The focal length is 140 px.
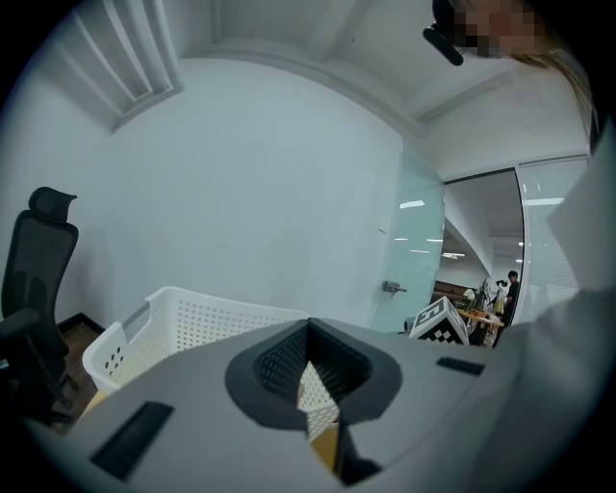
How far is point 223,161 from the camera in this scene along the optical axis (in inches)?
27.92

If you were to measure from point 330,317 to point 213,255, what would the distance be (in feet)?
2.874

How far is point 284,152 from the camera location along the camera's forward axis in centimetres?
82.0

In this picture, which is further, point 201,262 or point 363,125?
point 363,125

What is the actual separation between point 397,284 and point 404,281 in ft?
0.767

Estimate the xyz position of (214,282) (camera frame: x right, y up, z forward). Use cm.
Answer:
(-53.8, -20.4, 73.4)

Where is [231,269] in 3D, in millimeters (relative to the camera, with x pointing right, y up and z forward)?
(-436, -127, 764)

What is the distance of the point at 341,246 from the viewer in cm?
98.4

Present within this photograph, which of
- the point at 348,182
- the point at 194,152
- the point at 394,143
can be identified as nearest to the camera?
the point at 194,152

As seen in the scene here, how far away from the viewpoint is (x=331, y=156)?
0.925 m

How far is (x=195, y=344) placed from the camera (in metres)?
0.267

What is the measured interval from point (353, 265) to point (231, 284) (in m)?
0.820

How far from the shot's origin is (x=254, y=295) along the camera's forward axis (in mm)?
813

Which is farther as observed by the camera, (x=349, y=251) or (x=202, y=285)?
(x=349, y=251)

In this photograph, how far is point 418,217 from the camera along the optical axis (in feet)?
3.963

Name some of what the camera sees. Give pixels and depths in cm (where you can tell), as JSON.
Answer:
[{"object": "basket", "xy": [193, 324], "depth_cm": 26.8}, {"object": "glass partition", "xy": [418, 250]}]

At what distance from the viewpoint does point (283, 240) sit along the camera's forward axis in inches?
33.63

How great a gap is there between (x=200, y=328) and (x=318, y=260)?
29.17 inches
